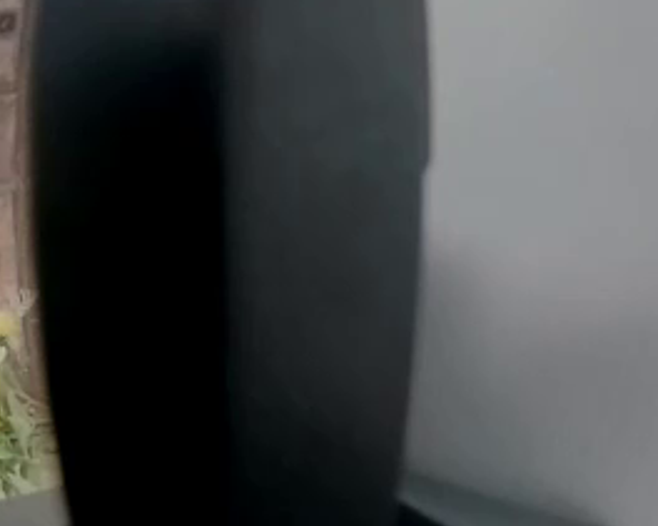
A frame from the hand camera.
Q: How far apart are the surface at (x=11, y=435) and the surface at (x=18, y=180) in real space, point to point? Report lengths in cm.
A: 34.0 centimetres.
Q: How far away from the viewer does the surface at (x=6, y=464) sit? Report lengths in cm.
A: 20.3 centimetres.
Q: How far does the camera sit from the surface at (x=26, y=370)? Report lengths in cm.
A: 27.4 centimetres.
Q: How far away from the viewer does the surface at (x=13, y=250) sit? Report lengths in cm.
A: 39.5 centimetres.
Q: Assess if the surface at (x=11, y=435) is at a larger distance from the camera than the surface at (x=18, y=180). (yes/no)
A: No.
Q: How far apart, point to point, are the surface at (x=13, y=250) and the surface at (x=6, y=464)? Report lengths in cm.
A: 31.2 centimetres.
